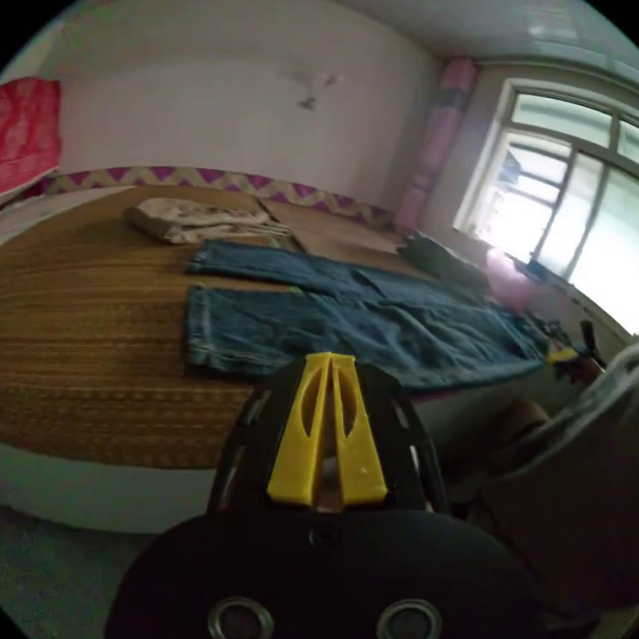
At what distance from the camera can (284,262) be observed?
1.897ft

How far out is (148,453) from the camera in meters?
0.159

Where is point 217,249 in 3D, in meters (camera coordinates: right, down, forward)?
(-0.234, -0.164, 0.516)

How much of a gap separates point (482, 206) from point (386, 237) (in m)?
1.063

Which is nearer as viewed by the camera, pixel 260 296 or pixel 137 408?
pixel 137 408

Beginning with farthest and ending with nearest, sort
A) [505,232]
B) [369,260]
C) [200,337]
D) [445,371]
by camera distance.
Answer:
[505,232] > [369,260] > [445,371] > [200,337]

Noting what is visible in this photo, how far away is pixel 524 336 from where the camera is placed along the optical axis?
79.9 centimetres

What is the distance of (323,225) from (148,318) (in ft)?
4.251

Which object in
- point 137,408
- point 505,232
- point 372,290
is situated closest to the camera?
point 137,408

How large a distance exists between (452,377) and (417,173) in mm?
2511

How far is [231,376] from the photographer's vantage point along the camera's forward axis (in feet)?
0.791

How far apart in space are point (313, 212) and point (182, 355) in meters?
1.870

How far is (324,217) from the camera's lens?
1.859m

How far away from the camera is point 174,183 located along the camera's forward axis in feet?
5.740

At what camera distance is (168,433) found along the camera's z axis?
0.584 feet

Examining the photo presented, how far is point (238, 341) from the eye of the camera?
28.0 cm

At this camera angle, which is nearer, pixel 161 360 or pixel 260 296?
pixel 161 360

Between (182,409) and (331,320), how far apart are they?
25.1cm

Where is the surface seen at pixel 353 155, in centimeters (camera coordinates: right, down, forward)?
(30.9, -167.8, 212.7)

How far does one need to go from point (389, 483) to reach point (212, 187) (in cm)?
246.0

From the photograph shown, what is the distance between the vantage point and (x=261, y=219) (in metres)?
0.826

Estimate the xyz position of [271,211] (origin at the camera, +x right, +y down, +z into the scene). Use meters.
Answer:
(-0.304, -0.684, 1.427)

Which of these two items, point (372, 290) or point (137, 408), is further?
point (372, 290)
